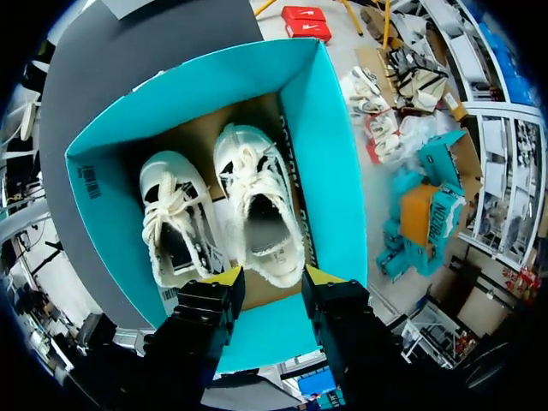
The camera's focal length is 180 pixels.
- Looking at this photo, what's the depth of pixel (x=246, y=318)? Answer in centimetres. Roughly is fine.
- approximately 32 cm
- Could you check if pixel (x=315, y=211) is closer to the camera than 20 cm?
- no
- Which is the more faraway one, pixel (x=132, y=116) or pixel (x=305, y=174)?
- pixel (x=305, y=174)
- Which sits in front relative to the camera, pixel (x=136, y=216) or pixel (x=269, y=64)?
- pixel (x=269, y=64)
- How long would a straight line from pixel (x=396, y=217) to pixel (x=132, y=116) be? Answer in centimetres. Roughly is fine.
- approximately 153 cm
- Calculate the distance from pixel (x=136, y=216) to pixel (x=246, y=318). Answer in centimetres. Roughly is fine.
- approximately 29 cm
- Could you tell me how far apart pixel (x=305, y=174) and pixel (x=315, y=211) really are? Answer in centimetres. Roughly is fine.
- approximately 6 cm
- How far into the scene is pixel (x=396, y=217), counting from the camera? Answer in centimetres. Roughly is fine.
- approximately 118 cm
